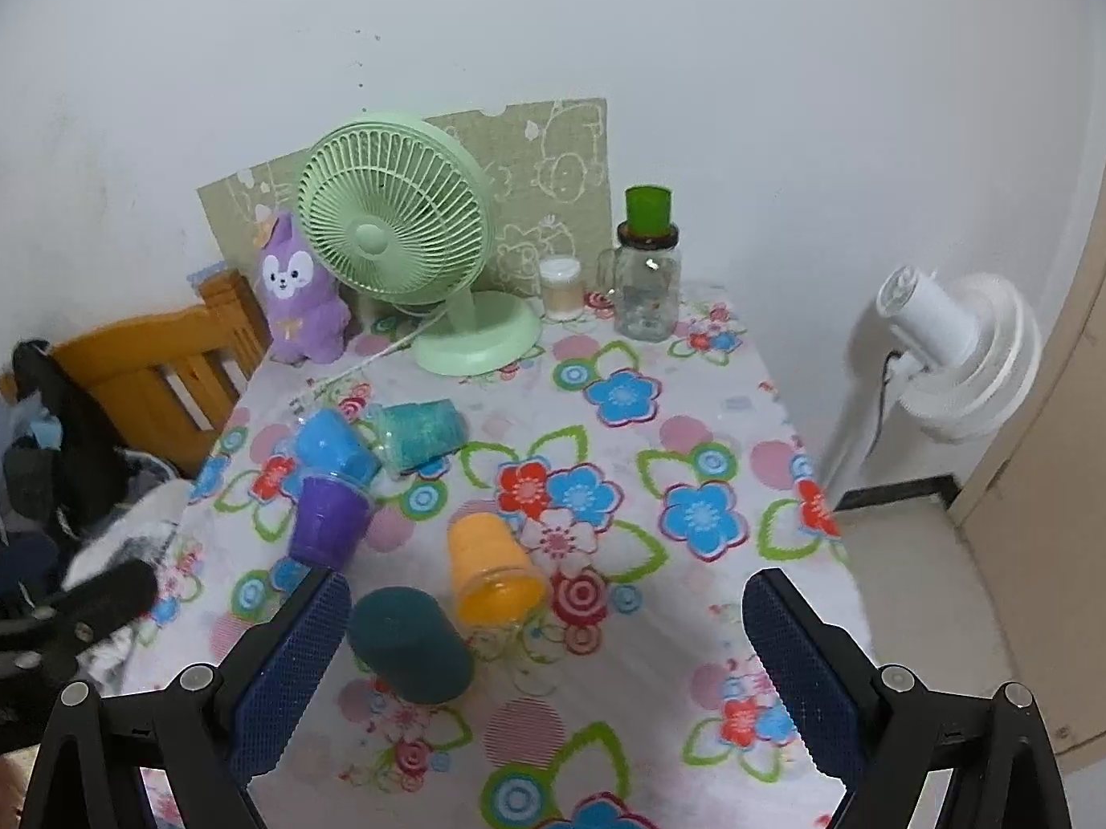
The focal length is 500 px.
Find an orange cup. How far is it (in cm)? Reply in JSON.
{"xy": [498, 586], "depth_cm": 35.6}
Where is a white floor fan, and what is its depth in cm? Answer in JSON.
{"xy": [961, 375], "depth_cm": 53.0}
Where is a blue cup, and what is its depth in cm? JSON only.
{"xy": [328, 444], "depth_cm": 46.0}
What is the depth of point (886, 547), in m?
1.109
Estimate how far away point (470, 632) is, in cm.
37.4
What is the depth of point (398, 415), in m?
0.464
